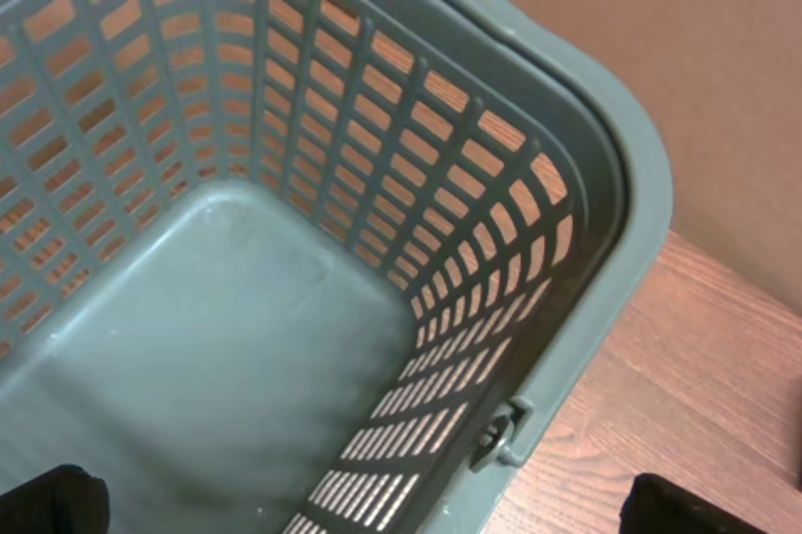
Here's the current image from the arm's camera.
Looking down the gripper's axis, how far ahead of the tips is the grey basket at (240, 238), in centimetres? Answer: 37.1 cm
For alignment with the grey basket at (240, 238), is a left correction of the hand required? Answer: Yep
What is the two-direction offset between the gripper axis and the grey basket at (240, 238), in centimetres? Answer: 10.1 cm left and 8.2 cm down
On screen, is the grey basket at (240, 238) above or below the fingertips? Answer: Above
